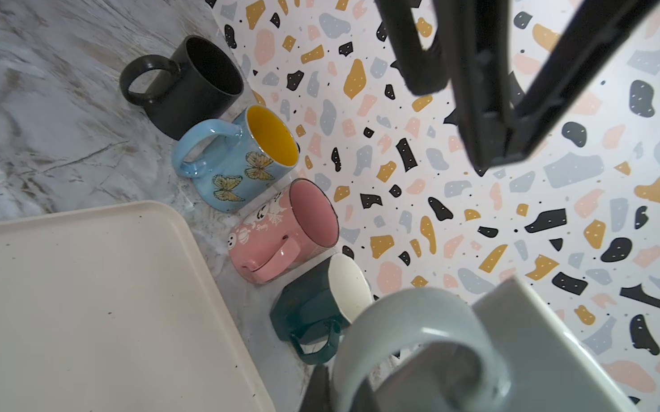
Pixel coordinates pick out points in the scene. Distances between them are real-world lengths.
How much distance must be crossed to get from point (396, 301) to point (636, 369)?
2.056ft

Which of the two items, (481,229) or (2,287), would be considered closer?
(2,287)

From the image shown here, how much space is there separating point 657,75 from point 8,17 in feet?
2.477

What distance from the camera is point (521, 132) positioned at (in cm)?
7.3

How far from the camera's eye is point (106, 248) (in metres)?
0.274

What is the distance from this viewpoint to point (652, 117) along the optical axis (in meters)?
0.398

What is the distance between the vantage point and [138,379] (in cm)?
25.0

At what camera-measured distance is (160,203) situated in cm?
32.3

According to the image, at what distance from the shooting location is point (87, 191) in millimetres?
287

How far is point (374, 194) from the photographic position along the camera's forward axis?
1.894 feet

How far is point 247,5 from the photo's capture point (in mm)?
617

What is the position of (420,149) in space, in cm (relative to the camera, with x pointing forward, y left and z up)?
(52.9, -16.0, 9.3)

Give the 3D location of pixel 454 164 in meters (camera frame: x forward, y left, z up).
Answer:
(0.510, -0.213, 0.066)

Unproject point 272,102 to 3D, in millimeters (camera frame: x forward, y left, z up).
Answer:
(634, 120, 203)

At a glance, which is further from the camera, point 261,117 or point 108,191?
point 261,117

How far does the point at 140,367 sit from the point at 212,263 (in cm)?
12.2

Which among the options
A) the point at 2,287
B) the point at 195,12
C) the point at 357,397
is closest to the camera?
the point at 357,397

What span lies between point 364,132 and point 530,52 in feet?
0.908

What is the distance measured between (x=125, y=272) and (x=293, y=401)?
0.755 ft

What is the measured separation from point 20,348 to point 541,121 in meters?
0.311

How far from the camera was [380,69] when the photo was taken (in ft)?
1.747

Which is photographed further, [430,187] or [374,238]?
[374,238]

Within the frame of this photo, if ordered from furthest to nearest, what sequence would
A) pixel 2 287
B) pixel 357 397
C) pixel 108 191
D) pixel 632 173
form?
1. pixel 632 173
2. pixel 108 191
3. pixel 2 287
4. pixel 357 397
